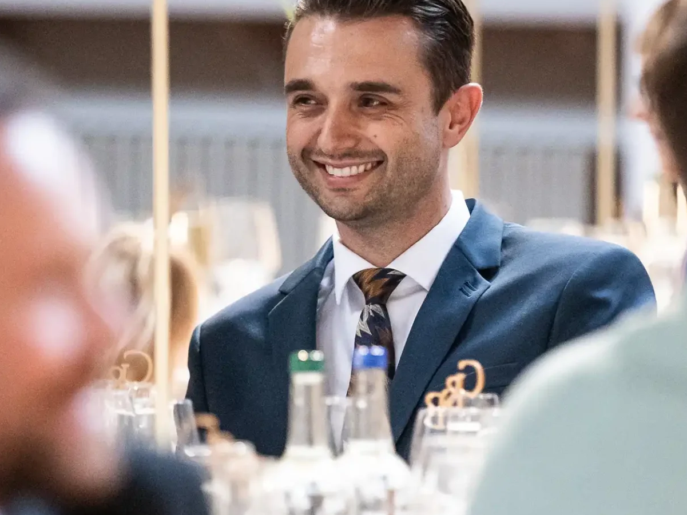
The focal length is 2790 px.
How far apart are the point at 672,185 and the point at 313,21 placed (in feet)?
5.29

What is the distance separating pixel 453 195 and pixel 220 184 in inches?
372

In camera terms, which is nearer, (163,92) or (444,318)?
(444,318)

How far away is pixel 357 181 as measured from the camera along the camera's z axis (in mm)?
4601

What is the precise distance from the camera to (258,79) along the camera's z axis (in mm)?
14579

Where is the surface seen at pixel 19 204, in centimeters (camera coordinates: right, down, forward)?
(-13, -2, 114)

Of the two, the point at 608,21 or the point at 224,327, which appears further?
the point at 608,21

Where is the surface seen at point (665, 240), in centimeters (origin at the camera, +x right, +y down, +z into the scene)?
(113, -6, 978)

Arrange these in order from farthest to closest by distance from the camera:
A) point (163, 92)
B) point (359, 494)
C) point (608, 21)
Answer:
point (608, 21) → point (163, 92) → point (359, 494)

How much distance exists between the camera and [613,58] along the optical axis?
1366 centimetres

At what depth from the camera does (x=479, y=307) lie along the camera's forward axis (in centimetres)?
452

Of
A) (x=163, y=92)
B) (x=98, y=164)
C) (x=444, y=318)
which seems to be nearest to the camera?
(x=98, y=164)

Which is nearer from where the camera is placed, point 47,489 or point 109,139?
point 47,489

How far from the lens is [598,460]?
6.60 ft

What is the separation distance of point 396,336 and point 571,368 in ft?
8.09

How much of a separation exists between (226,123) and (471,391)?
10019mm

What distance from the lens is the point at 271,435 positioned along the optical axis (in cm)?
442

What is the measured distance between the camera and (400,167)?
4636 mm

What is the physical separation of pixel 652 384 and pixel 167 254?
3.51 metres

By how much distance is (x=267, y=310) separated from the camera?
4.60 metres

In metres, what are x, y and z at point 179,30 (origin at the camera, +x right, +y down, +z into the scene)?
(-0.82, -1.13, 13.87)

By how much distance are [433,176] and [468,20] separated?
0.33 metres

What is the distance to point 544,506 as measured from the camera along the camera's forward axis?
80.5 inches
